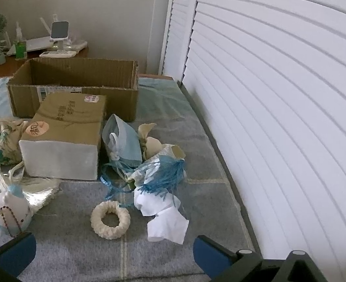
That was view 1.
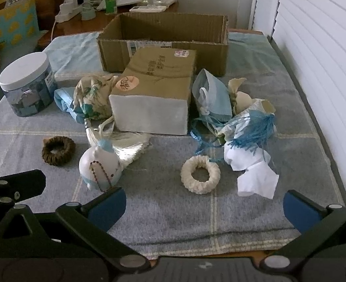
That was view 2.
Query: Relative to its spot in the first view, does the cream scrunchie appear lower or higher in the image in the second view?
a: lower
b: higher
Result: b: higher
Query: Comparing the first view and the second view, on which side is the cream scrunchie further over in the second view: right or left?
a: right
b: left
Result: a: right
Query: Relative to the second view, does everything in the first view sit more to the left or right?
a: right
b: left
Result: b: left
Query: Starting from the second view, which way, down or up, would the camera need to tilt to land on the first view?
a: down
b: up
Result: b: up
